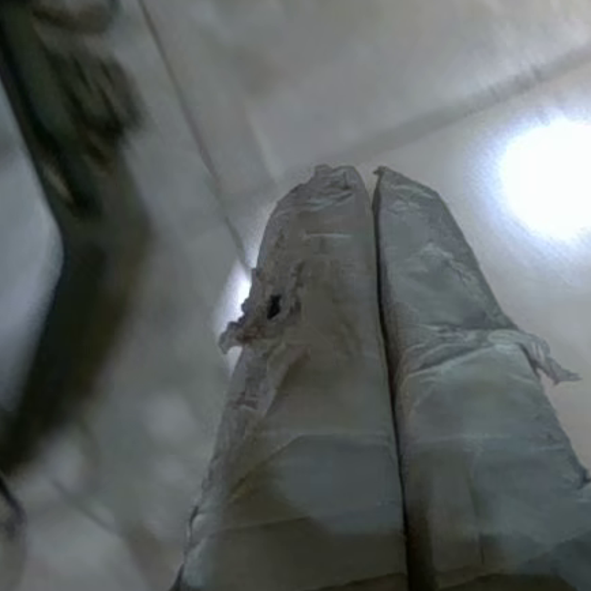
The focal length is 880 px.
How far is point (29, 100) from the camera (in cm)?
50.9
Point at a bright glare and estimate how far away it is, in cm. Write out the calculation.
Location: (564, 157)
Endpoints: (549, 121), (578, 236)
Apparent size = sqrt((578 - 549)^2 + (236 - 121)^2) = 119 px
Actual size: about 9.0 cm
Depth = focal length * actual size / apparent size = 880 * 9.0 / 119 = 66.6 cm
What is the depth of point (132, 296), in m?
0.743
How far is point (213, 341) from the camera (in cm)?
72.8
